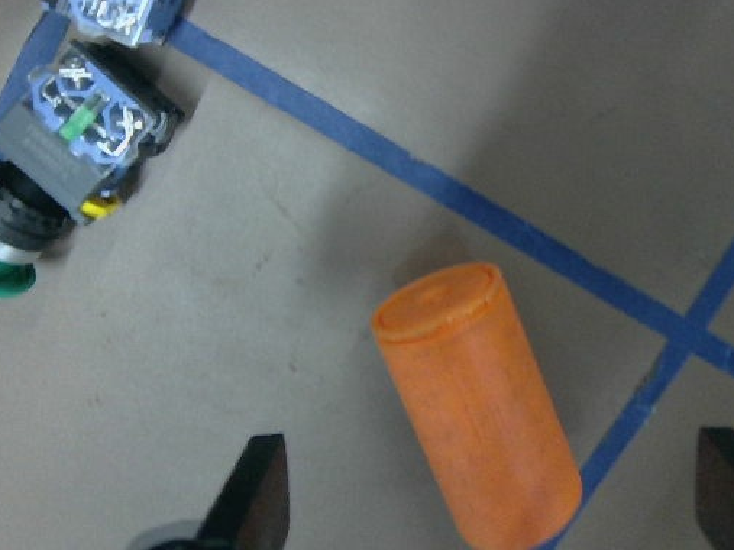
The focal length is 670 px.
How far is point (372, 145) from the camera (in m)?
0.23
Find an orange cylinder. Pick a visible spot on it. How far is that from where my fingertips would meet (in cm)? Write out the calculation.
Where the fingertips would meet: pixel (486, 445), depth ≈ 16.0 cm
Orange cylinder: pixel (450, 336), depth ≈ 20.0 cm
Ahead = object depth − fingertip depth = 20.0 − 16.0 = 4.0 cm
Right of the fingertips ≈ -0.7 cm
Down from the fingertips ≈ -1.8 cm
Straight-line distance = √(ahead² + right² + down²) = √(4.0² + (-0.7)² + (-1.8)²) = 4.4 cm
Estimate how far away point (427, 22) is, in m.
0.22
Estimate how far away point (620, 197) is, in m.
0.24
